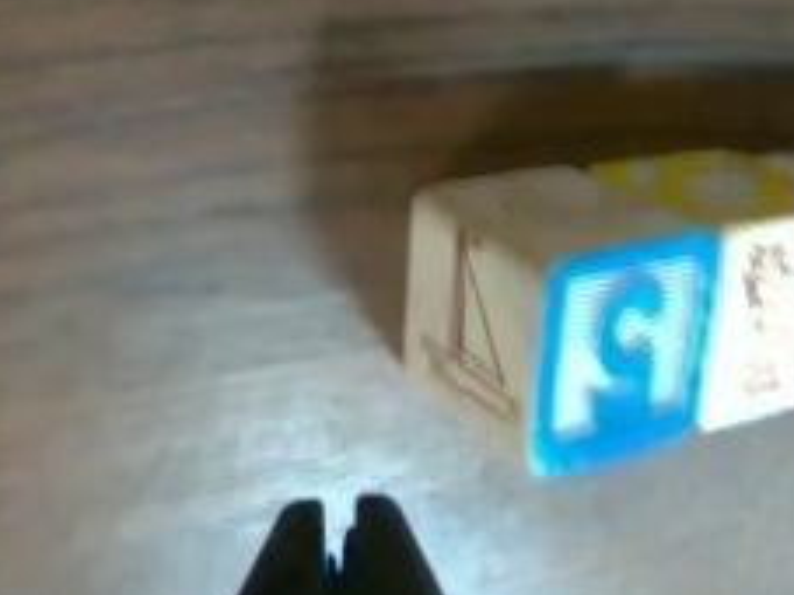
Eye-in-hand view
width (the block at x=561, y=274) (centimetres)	4.0
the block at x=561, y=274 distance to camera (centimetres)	13.7
